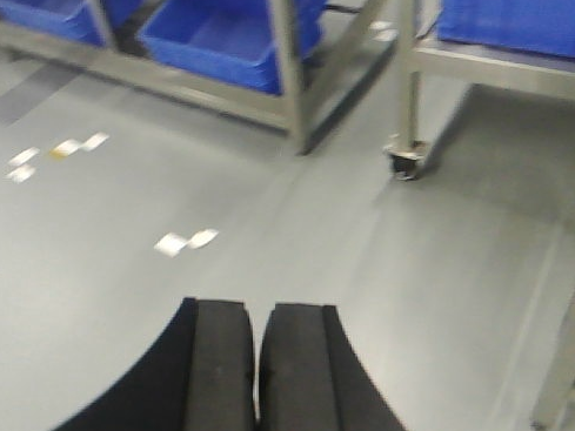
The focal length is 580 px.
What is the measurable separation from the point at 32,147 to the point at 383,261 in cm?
112.3

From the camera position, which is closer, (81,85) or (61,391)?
(61,391)

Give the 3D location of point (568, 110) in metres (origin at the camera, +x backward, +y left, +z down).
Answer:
(-1.553, -0.714, -0.268)

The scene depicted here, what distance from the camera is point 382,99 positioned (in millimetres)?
1687

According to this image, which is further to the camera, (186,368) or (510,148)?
(510,148)

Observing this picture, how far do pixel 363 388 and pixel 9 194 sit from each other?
1.71m

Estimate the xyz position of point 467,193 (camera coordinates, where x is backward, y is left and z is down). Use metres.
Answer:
(-1.424, -0.426, -0.053)

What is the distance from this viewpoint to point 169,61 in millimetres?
1659

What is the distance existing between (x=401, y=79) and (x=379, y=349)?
1.876 ft

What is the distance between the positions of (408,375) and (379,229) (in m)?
0.36

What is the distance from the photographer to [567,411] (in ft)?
3.52

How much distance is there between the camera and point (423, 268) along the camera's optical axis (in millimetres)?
1298

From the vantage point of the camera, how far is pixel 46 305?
134.3 cm

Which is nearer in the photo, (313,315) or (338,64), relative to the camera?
(313,315)

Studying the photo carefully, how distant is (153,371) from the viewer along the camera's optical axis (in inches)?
4.02

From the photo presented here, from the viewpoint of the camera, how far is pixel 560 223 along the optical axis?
1.34 metres

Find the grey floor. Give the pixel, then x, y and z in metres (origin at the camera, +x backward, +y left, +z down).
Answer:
(58, 289), at (-1.369, 0.553, 0.179)

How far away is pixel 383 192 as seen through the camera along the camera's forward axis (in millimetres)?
1456
